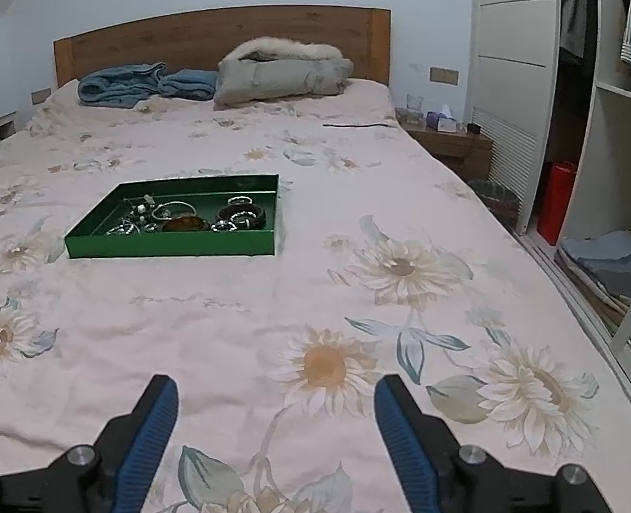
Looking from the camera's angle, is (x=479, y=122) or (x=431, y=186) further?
(x=479, y=122)

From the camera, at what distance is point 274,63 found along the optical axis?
137.9cm

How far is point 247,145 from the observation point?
0.934 metres

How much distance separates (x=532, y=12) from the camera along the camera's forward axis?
1129mm

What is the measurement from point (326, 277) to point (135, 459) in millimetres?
364

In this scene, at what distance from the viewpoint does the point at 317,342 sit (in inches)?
13.41

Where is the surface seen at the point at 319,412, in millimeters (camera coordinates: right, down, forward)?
(4, 119, 272)

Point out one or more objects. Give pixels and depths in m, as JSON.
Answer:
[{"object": "jewelry", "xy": [189, 219], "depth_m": 0.535}]

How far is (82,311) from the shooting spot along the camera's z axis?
0.362 meters

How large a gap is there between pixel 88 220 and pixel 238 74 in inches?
42.67

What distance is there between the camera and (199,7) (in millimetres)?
1582

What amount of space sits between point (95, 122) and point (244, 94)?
0.668 metres

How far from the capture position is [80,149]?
99.3 cm

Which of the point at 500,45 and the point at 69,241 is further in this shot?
the point at 500,45

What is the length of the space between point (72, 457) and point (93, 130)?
1564mm

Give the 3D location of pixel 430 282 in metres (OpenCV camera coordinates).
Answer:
(0.133, 0.029, 0.425)

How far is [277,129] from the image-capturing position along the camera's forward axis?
43.97 inches

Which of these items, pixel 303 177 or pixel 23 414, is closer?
pixel 23 414
